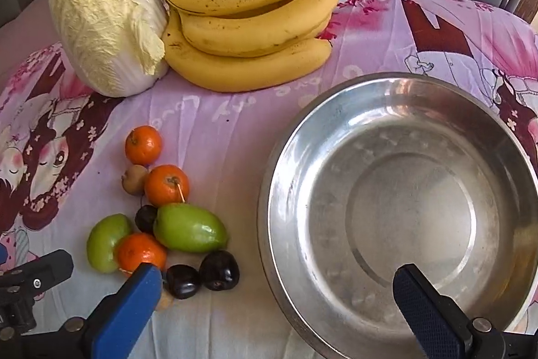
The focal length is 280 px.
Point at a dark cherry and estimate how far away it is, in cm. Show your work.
Location: (218, 269)
Endpoints: (214, 251), (223, 290)
Size in the image = sqrt((223 - 214)**2 + (290 - 251)**2) = 40 px
Actual size ~ 2.9 cm
Depth = focal length * actual size / size in the image = 280 * 2.9 / 40 = 20.3 cm
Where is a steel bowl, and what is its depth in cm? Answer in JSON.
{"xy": [395, 168], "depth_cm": 21.6}
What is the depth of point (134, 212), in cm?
23.0
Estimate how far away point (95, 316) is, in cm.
6.5
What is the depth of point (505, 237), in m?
0.175
